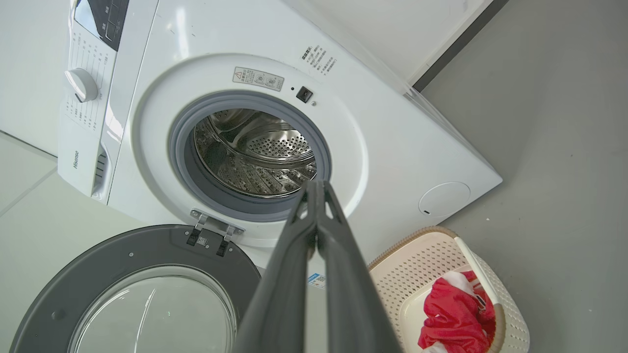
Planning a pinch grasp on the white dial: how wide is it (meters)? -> 0.039 metres
